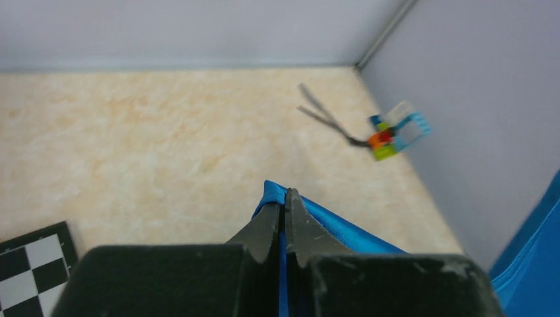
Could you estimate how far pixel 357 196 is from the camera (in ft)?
2.20

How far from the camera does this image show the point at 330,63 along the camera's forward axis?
2.927 ft

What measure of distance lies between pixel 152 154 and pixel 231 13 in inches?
13.60

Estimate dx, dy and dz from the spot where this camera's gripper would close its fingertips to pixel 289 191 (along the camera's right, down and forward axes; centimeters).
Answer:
(0.2, -0.3, -1.0)

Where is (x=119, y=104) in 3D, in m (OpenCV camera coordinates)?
(-0.329, -0.107, 0.564)

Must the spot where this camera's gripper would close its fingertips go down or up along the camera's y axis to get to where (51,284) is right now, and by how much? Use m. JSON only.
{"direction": "down", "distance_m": 0.151}

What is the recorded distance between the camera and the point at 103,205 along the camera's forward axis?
1.536 ft

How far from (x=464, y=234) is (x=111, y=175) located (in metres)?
0.83

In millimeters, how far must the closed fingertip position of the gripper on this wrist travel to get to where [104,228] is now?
429

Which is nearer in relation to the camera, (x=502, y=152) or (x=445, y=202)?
(x=502, y=152)

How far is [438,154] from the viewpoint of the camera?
79.3 centimetres

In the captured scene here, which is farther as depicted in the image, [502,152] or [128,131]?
[502,152]

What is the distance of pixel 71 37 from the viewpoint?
52.9 cm

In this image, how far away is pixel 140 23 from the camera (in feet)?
1.83

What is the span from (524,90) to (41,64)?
3.232ft

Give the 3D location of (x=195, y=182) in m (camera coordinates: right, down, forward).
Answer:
(-0.171, 0.046, 0.544)

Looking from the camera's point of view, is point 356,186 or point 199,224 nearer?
point 199,224

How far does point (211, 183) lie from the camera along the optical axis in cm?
55.5

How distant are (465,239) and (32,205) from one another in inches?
36.38

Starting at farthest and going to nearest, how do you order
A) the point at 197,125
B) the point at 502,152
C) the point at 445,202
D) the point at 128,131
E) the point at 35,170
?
1. the point at 445,202
2. the point at 502,152
3. the point at 197,125
4. the point at 128,131
5. the point at 35,170

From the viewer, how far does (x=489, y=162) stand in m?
0.69

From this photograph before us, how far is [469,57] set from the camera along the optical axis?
68.3 centimetres

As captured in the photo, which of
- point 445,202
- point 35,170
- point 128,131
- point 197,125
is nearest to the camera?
point 35,170

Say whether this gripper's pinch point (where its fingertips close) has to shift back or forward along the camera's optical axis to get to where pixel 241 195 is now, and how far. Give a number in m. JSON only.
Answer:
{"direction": "forward", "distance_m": 0.416}

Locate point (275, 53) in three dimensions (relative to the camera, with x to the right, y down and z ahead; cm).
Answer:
(-2.5, -28.7, 78.1)

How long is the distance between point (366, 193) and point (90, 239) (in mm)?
556

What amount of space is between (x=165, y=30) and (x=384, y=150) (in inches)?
23.45
